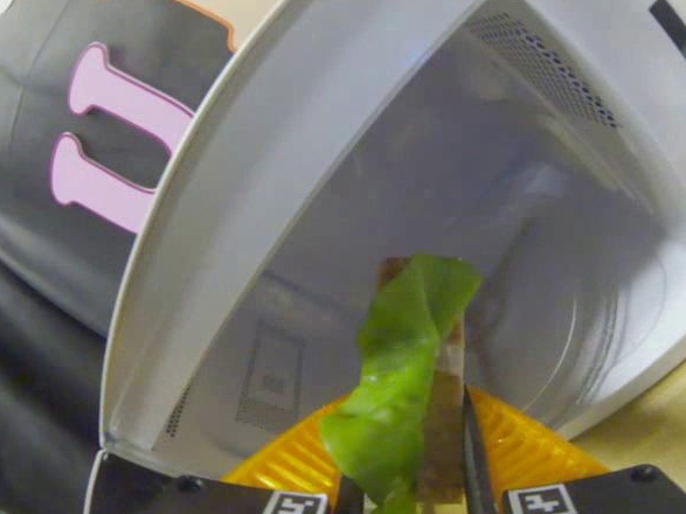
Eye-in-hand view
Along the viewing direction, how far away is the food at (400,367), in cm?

10.9 cm.

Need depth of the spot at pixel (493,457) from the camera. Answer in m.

0.083 m.

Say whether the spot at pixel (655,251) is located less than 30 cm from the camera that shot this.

Yes.

